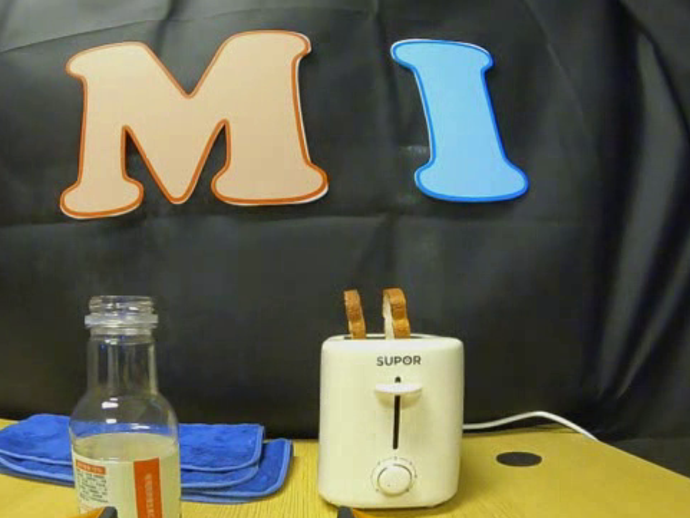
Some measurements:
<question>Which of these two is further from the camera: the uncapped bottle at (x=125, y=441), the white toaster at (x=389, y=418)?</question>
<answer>the white toaster</answer>
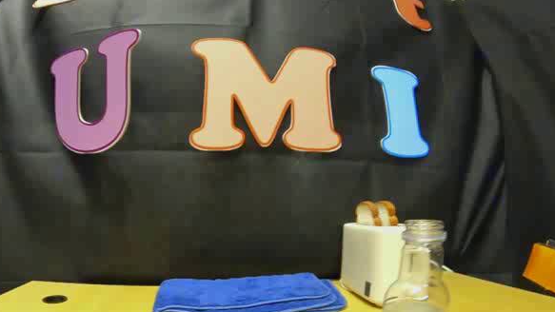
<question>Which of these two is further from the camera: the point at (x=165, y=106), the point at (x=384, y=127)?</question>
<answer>the point at (x=384, y=127)</answer>
